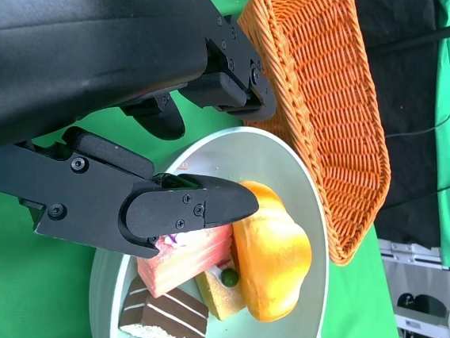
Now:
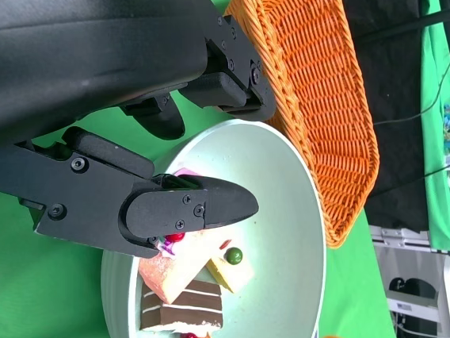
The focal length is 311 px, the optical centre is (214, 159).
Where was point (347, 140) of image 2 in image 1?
[358, 153]
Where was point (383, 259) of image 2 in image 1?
[391, 274]
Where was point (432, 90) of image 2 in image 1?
[448, 103]
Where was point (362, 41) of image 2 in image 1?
[376, 52]
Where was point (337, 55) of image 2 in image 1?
[350, 67]
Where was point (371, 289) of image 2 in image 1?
[378, 307]
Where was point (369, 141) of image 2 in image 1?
[381, 156]
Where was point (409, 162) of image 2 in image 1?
[422, 176]
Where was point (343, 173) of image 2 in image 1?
[353, 187]
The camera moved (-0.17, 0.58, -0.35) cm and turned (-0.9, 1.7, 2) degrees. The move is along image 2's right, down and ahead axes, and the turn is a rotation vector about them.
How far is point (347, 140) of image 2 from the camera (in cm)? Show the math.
Match in image 1: (358, 153)
Lens distortion: small
With the camera's turn undone = (358, 153) rotated by (0.9, -1.7, -2) degrees = (347, 143)
Shift in y = 143 - 140 = 3 px, too small to triangulate
Depth ≈ 43.3 cm
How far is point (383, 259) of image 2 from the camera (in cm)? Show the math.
Match in image 1: (391, 274)
Lens distortion: small
With the camera's turn undone = (391, 274) rotated by (0.9, -1.7, -2) degrees = (382, 261)
Shift in y = 261 - 259 = 2 px, too small to triangulate
Depth ≈ 183.6 cm
